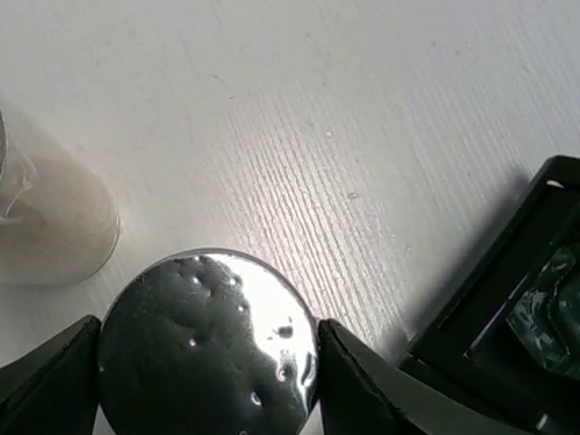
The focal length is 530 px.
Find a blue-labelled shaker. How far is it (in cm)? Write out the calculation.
Position in the image: (208, 331)
Opposite edges: (98, 364), (317, 364)
Size in the image = 317 - 98 = 219 px
Real size: about 5.3 cm
Distance = focal length * real size / size in the image = 530 * 5.3 / 219 = 12.8 cm
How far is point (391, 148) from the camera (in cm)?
28.5
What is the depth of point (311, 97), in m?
0.29
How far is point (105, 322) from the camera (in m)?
0.13
